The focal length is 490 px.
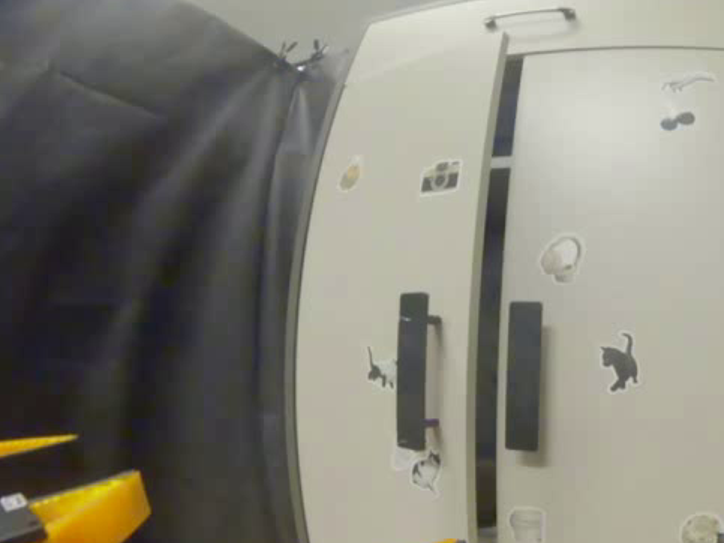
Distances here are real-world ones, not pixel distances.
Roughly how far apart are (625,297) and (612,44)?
1.166 feet

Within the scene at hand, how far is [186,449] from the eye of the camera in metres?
0.763

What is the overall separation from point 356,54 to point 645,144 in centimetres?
47.8

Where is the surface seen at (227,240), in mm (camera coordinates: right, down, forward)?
(-280, -75, 949)

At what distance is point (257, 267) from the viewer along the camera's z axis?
3.173ft

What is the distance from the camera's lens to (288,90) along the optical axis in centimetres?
106.8

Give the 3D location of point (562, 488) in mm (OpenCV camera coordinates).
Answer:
(173, 230, 375)

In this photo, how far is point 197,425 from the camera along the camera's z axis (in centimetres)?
79.8

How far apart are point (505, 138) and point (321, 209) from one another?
0.237m

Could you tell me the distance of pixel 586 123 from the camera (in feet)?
1.447

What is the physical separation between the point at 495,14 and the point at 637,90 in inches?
10.47

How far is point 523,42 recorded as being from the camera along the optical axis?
1.743 ft

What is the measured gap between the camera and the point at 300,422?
1.799ft

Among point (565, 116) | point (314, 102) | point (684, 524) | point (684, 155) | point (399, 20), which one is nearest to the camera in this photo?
point (684, 524)

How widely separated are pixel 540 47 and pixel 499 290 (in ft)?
1.151

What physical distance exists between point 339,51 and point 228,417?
924 mm

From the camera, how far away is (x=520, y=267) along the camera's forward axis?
0.448 m

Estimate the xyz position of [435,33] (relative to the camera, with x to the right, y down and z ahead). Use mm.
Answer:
(60, -384, 616)

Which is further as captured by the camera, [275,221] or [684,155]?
[275,221]

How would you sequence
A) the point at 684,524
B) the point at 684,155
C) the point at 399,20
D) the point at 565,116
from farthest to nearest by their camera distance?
1. the point at 399,20
2. the point at 565,116
3. the point at 684,155
4. the point at 684,524

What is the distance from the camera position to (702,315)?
0.334 m

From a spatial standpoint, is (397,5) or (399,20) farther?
(397,5)

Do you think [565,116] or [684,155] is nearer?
[684,155]
